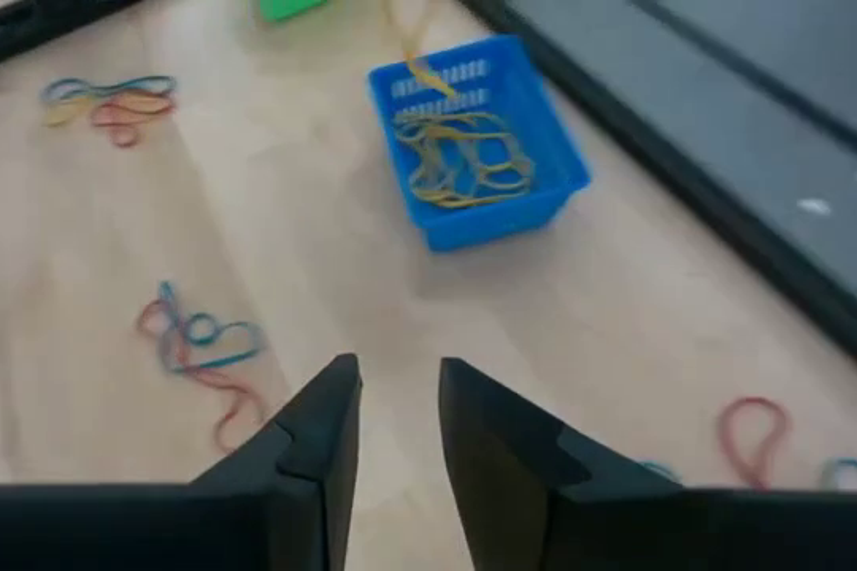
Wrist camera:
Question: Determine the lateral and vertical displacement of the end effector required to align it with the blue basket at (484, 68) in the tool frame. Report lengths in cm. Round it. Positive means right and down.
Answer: (+9, -8)

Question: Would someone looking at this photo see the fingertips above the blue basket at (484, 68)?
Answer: no

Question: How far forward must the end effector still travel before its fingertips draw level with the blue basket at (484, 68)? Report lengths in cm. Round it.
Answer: 34

